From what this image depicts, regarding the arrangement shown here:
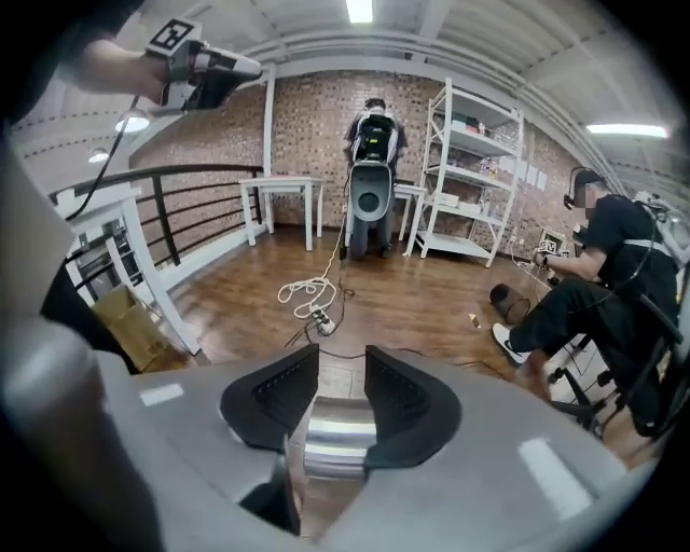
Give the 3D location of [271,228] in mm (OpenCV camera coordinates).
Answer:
(-1047, -625, 2086)

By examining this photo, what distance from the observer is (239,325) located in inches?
30.17

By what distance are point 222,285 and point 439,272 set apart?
182.7 centimetres

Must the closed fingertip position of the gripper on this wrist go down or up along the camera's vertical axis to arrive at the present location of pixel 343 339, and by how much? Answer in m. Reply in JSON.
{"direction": "down", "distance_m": 0.268}

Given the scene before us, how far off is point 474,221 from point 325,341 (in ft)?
7.89

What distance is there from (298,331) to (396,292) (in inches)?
27.13

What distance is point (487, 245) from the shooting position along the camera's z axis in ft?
6.49

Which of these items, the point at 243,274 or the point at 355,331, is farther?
the point at 243,274

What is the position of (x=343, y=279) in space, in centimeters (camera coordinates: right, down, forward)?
(-2.6, 4.9, 120.6)

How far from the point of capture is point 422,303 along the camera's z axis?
1.01 metres

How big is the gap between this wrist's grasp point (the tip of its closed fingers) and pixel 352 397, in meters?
0.59

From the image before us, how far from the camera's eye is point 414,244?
1.98 m

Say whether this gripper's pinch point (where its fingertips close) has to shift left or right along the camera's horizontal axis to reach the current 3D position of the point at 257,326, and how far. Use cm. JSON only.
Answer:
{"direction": "left", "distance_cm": 46.9}

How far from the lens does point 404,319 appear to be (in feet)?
2.88

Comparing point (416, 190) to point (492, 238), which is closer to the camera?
point (416, 190)

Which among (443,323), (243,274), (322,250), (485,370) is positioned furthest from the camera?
(322,250)

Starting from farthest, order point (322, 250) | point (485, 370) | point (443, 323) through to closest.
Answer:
point (322, 250), point (443, 323), point (485, 370)

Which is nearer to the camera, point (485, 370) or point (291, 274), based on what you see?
point (485, 370)

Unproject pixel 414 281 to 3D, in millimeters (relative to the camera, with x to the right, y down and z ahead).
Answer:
(535, 70, 1229)

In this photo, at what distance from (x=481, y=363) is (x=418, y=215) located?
137.3 centimetres

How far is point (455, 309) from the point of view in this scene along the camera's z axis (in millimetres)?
955

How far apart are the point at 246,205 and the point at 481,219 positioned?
7.962ft

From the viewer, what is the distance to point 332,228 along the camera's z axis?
7.270 ft

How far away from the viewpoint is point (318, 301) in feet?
3.22

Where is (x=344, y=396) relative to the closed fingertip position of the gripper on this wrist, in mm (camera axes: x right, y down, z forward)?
(-2, 409, 417)

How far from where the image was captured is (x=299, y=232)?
6.988 ft

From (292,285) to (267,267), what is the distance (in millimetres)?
367
